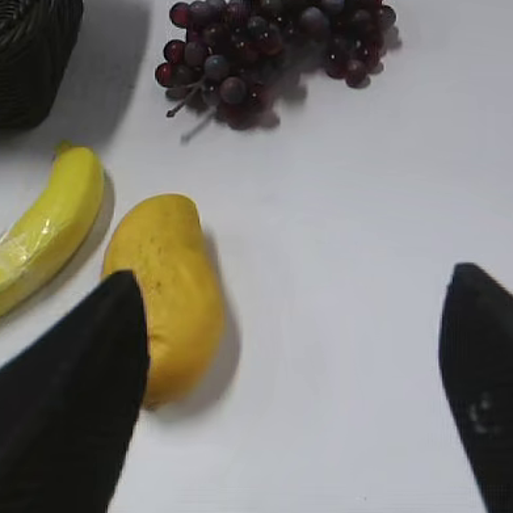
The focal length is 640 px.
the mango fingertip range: 19.4 centimeters
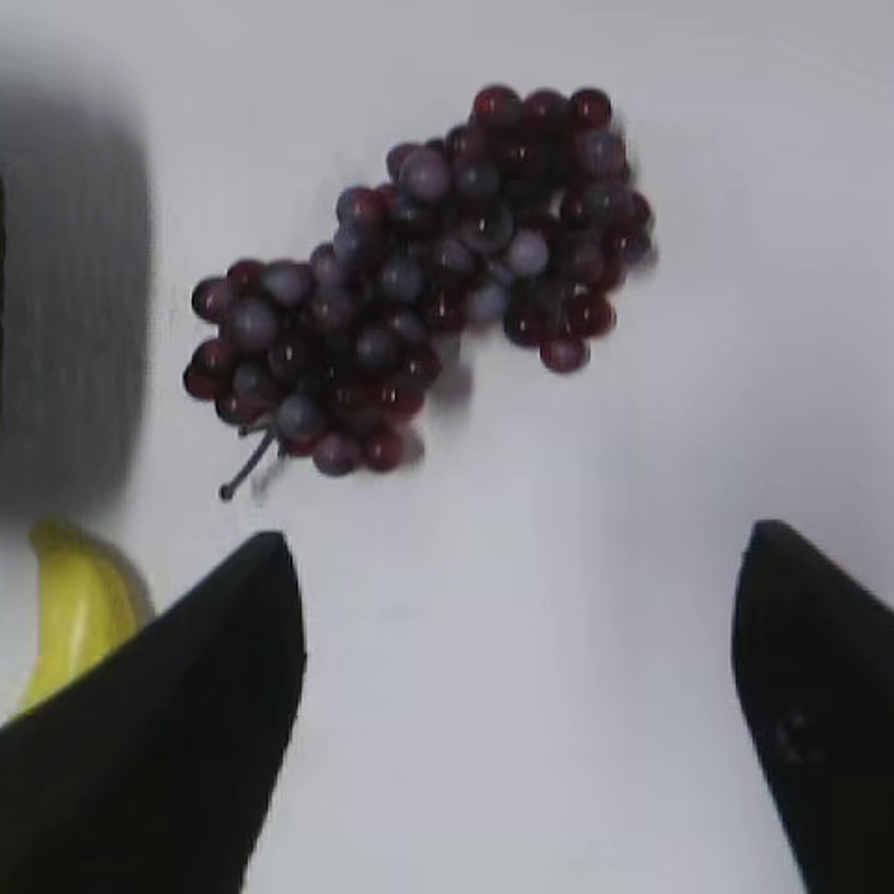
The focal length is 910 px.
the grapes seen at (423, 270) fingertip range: 19.4 centimeters
